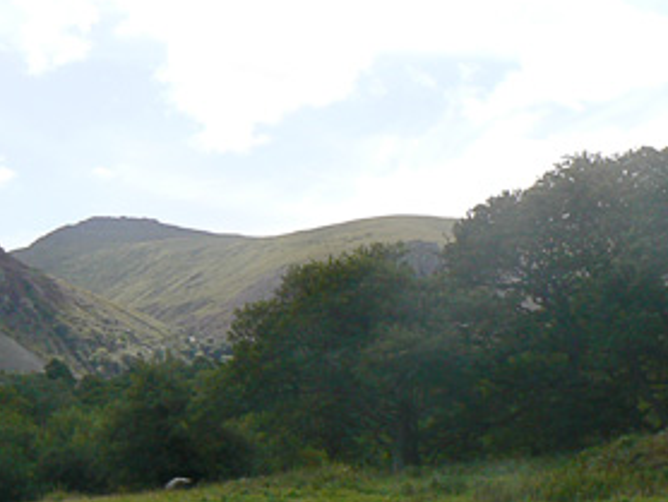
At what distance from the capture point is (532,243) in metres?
58.9

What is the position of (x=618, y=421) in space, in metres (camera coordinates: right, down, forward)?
(14.94, 9.08, 55.81)

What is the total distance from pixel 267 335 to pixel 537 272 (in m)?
15.3

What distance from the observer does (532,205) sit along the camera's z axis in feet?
194

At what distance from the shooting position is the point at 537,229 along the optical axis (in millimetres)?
58786

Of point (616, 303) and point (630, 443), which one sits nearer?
point (630, 443)

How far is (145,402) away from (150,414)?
0.84m

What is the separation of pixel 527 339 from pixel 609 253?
6.10 meters

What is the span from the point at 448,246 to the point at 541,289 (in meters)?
6.17

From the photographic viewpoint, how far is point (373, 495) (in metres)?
36.6

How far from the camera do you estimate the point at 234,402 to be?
185 feet

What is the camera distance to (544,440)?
55656mm

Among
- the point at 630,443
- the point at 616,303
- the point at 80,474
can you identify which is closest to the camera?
the point at 630,443

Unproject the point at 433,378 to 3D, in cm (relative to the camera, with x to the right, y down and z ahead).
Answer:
(510, 662, 5397)

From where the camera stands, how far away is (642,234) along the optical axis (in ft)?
172

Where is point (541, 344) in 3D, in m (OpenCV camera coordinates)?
(11.05, 5.11, 56.71)

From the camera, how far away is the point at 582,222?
58.2m

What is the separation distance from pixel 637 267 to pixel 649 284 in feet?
5.33

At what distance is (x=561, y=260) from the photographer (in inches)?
2280

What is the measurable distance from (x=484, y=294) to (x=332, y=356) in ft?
29.5

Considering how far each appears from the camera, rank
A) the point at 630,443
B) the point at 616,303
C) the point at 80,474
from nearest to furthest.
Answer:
the point at 630,443 < the point at 616,303 < the point at 80,474

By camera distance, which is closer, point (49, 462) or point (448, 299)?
point (448, 299)

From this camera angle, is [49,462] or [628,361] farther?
[49,462]
